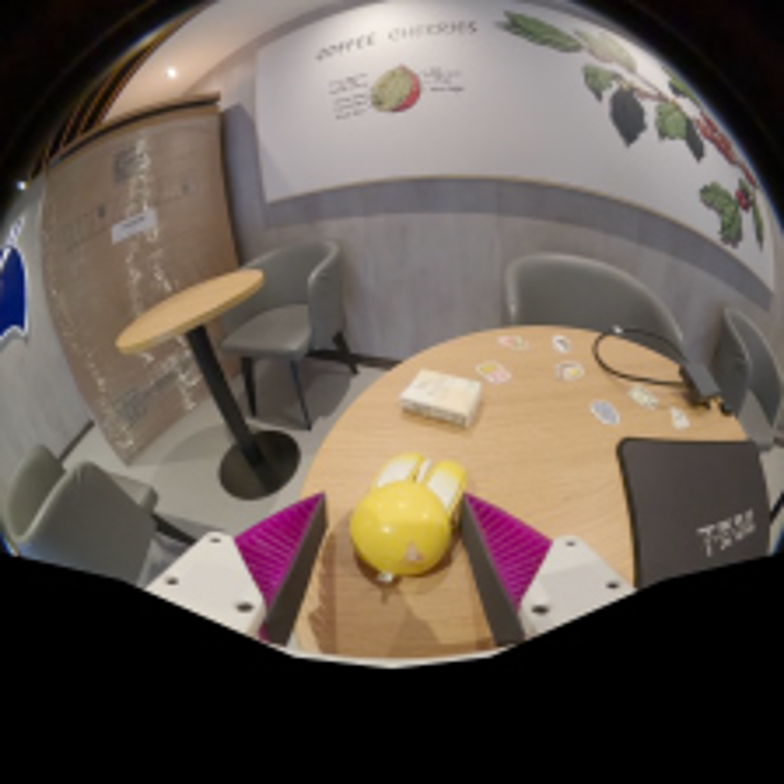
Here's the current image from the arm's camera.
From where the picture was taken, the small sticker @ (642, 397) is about 0.26 m away.
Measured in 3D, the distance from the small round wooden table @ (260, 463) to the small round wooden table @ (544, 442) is 1.28 m.
